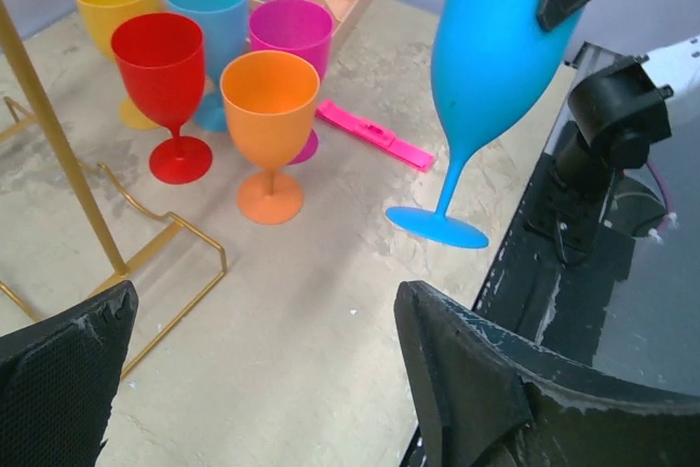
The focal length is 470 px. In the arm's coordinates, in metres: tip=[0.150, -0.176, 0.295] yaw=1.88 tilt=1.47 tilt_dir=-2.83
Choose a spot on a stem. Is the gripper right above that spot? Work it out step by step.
Stem: pixel (456, 161)
Going straight down, the gripper lands at: (278, 450)
Offset right in the picture ~ 0.118 m
Offset up in the picture ~ 0.150 m
Picture right, in the arm's axes = (cos(yaw), sin(yaw)) = (cos(1.88), sin(1.88)) = (-0.304, 0.953)
Picture up, in the arm's axes = (-sin(yaw), cos(yaw)) = (-0.953, -0.304)
Move = offset right * picture right + offset up * picture up = 0.118 * (-0.304, 0.953) + 0.150 * (-0.953, -0.304) = (-0.179, 0.067) m
Target = tip + move = (0.150, -0.176) + (-0.179, 0.067) = (-0.029, -0.109) m
Length of the move = sqrt((-0.179)**2 + 0.067**2) = 0.191 m
Lined up (within 0.02 m)? 0.191 >= 0.02, so no
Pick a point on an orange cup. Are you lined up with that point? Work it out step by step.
Orange cup: pixel (268, 82)
Going straight down, the gripper lands at: (278, 450)
Offset right in the picture ~ -0.017 m
Offset up in the picture ~ 0.285 m
Picture right, in the arm's axes = (cos(yaw), sin(yaw)) = (cos(1.88), sin(1.88)) = (-0.304, 0.953)
Picture up, in the arm's axes = (-sin(yaw), cos(yaw)) = (-0.953, -0.304)
Move = offset right * picture right + offset up * picture up = -0.017 * (-0.304, 0.953) + 0.285 * (-0.953, -0.304) = (-0.266, -0.103) m
Target = tip + move = (0.150, -0.176) + (-0.266, -0.103) = (-0.116, -0.279) m
Length of the move = sqrt((-0.266)**2 + (-0.103)**2) = 0.285 m
Lined up (within 0.02 m)? 0.285 >= 0.02, so no
